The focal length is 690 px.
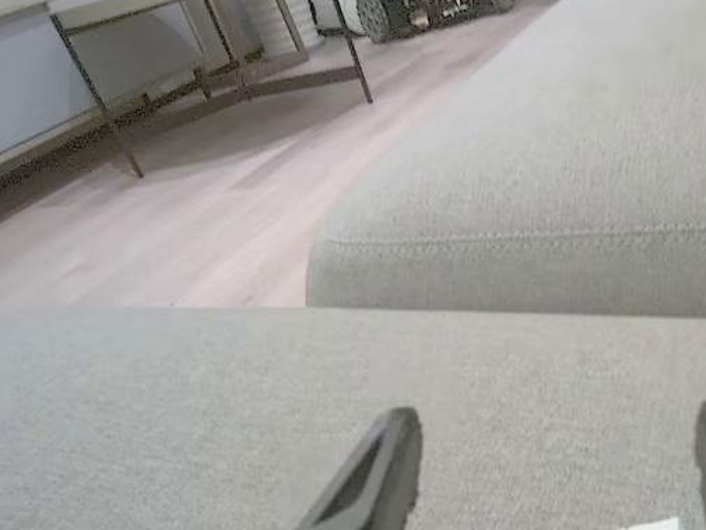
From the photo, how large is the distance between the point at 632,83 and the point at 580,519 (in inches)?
17.11

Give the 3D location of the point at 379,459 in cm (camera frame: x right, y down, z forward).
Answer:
(0.3, 2.6, 9.5)

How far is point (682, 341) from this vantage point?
22.9 centimetres

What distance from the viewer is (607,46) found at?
62.7cm

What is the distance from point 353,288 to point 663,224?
0.223 m

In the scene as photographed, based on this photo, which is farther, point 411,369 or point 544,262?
point 544,262

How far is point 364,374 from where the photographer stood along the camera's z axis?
0.275m

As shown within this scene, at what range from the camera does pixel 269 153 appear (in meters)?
2.139

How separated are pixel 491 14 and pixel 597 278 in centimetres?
298.7

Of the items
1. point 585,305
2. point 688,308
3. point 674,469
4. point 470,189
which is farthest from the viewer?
point 470,189

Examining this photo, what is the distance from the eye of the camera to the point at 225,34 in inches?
115.56

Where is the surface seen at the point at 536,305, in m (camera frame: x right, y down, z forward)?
(0.113, 0.024, 0.426)

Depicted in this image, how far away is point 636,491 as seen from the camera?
16.5 cm

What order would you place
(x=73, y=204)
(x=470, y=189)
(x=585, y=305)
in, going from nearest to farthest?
1. (x=585, y=305)
2. (x=470, y=189)
3. (x=73, y=204)

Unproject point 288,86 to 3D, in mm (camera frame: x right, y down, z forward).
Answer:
(-188, -572, 2493)

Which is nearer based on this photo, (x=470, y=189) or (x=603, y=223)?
(x=603, y=223)

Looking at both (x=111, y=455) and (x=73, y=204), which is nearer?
(x=111, y=455)

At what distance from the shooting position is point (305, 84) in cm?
244.0

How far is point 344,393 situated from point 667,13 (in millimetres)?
586

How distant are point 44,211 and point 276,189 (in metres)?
0.832

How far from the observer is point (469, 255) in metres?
0.456

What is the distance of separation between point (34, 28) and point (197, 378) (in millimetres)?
2442

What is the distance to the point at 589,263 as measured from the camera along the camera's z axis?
406mm
